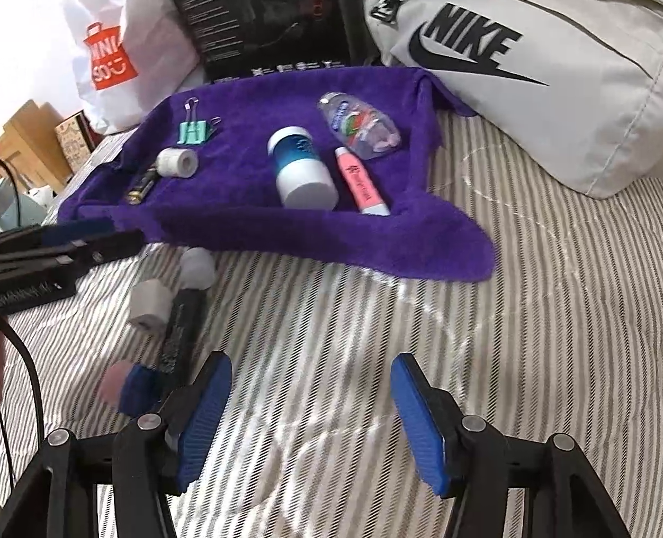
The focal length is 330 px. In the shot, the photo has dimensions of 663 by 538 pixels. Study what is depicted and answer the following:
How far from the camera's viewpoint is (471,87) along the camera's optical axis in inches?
8.80

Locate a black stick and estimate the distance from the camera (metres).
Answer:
(183,326), 0.190 metres

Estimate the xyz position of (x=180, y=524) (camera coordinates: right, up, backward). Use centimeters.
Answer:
(-8.3, -14.6, -12.8)

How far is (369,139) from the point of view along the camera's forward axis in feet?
0.762

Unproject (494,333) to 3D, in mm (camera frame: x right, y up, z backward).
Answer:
(91, -35, -162)

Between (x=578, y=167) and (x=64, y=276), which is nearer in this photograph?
(x=64, y=276)

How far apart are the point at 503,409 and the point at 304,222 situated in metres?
0.150

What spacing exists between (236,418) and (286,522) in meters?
0.065

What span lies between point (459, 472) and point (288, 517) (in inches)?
4.47

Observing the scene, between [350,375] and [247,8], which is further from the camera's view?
[247,8]

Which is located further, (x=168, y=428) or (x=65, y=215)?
(x=65, y=215)

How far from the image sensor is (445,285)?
0.183 metres

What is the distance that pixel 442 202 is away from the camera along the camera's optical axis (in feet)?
0.557

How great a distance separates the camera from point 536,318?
0.526ft

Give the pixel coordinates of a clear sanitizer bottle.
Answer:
(360, 123)

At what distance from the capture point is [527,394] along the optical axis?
14.0cm

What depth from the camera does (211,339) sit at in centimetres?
19.3

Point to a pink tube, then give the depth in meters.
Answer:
[360, 178], 0.222 meters

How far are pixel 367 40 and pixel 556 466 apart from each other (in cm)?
43.1

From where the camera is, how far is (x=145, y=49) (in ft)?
0.981
